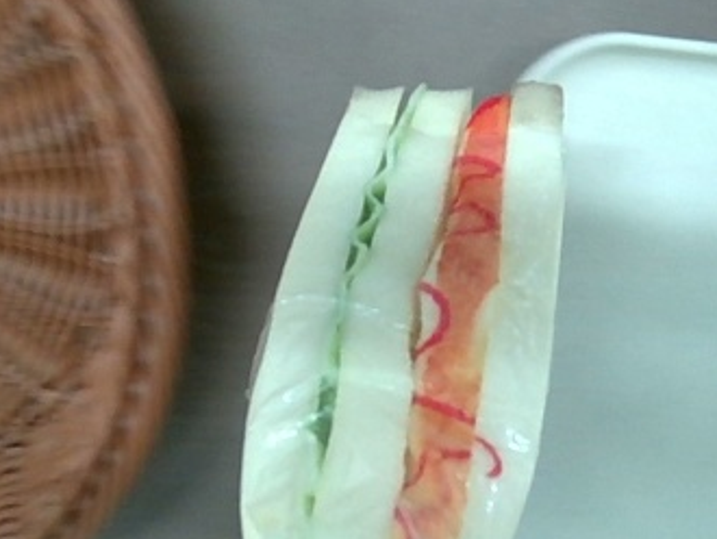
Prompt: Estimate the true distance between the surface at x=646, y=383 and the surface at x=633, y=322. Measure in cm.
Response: 2.2

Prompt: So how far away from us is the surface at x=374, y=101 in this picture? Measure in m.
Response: 0.171

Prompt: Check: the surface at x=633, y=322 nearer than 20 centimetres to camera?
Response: No

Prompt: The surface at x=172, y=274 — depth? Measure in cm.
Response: 23.9

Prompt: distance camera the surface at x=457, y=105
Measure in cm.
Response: 16.6

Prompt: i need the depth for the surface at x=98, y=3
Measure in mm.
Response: 223

